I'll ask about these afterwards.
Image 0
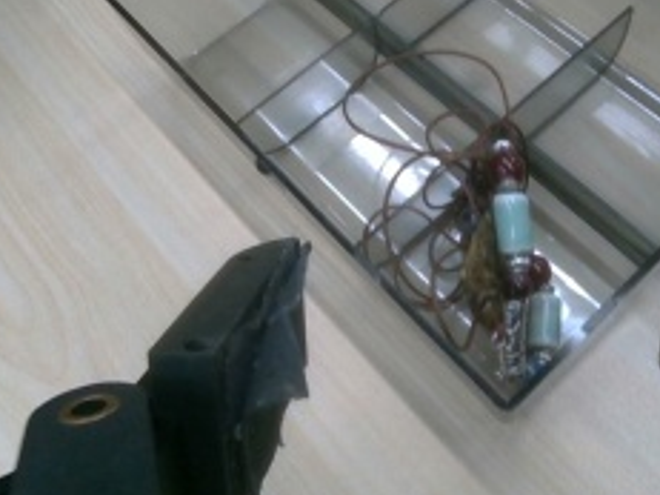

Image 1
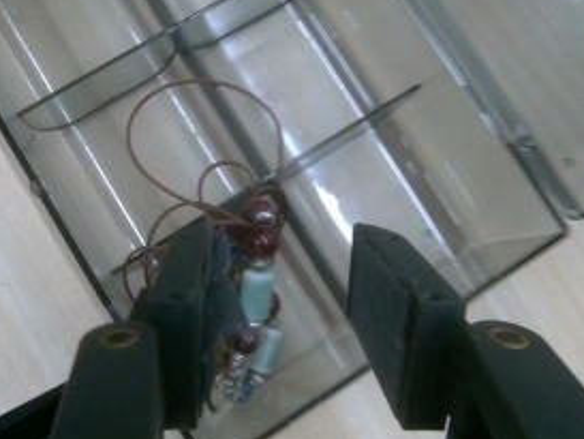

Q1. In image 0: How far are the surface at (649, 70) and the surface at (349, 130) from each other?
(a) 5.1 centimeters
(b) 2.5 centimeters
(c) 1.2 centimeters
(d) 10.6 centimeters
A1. d

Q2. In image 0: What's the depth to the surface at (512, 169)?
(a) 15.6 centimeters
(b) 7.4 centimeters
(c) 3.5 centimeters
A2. a

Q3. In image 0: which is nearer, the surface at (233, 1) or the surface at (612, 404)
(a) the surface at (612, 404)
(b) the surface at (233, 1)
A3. a

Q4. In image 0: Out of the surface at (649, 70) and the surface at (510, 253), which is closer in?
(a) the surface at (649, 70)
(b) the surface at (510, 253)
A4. b

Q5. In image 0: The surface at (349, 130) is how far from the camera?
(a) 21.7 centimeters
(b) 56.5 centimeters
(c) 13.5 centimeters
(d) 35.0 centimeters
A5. a

